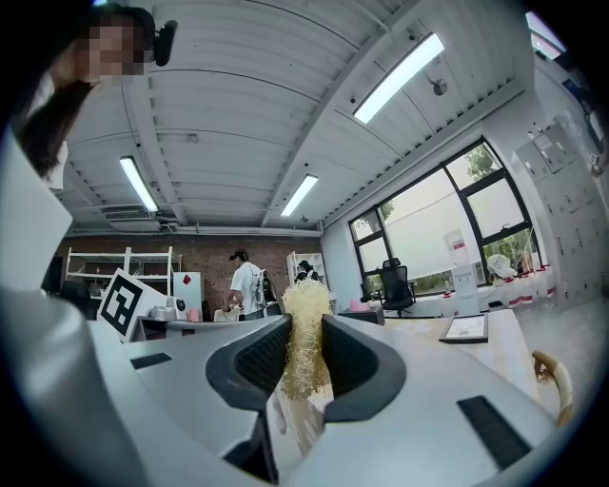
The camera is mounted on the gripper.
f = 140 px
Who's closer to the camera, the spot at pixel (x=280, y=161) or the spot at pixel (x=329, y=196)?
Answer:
The nearer one is the spot at pixel (x=280, y=161).
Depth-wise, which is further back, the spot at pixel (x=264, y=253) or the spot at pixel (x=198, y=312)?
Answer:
It would be the spot at pixel (x=264, y=253).
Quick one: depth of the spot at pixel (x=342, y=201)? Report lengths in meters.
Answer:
Estimated at 3.58 meters.
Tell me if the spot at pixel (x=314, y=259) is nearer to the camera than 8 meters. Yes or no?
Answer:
Yes.
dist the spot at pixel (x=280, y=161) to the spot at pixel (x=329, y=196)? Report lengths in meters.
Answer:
My estimate is 1.57 meters.
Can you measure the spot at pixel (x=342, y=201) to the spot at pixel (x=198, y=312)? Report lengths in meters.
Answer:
Estimated: 4.02 meters.
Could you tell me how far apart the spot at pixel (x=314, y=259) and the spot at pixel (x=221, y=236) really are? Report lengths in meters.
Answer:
Roughly 2.63 meters in a straight line.
